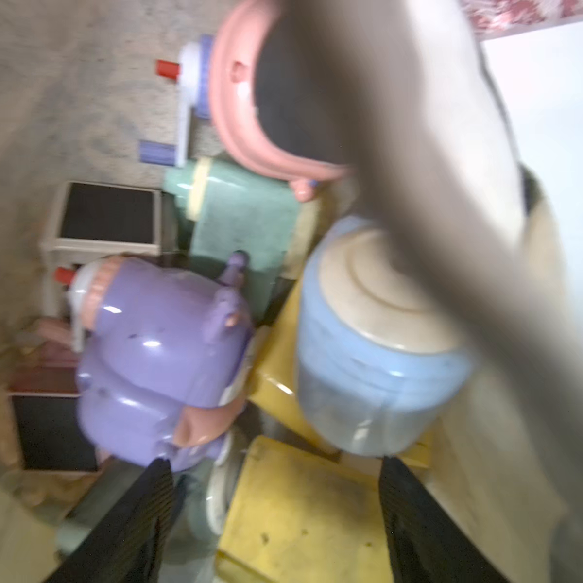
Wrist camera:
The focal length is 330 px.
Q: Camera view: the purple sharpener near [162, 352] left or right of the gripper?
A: left
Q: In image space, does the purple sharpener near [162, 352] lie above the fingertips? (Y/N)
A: Y
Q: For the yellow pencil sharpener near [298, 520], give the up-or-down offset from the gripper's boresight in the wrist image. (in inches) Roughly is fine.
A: down: 3 inches
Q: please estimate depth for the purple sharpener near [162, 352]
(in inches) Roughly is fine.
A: about 5 inches
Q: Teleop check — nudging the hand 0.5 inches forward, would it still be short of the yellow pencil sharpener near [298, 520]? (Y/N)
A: Y
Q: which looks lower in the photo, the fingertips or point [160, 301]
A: the fingertips
